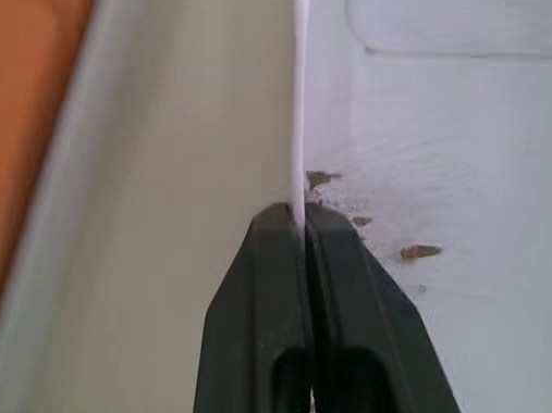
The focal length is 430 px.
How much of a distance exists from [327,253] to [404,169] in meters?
0.05

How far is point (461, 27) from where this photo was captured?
118mm

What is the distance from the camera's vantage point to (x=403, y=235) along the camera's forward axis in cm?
11.2

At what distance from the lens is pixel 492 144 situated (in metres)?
0.12

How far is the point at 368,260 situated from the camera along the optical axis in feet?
0.23

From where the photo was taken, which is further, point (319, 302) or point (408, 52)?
point (408, 52)

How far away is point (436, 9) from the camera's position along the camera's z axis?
0.387 ft

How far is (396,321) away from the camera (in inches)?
2.53

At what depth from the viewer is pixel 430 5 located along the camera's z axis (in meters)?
0.12

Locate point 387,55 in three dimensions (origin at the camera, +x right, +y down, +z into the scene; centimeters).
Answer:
(3.0, -4.1, 11.6)

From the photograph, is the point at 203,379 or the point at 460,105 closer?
the point at 203,379

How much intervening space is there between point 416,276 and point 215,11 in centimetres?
9.0

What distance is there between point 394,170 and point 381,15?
0.04 meters

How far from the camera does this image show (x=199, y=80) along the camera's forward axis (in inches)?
4.55

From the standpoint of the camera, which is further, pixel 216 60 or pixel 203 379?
pixel 216 60

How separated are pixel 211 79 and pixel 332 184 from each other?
4.3 cm

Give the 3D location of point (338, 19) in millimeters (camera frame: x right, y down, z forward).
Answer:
(17, -52, 117)

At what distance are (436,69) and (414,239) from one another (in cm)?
4.7

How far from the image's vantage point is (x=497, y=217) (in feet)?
0.37

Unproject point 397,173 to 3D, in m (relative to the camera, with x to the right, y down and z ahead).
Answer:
(0.032, -0.009, 0.113)
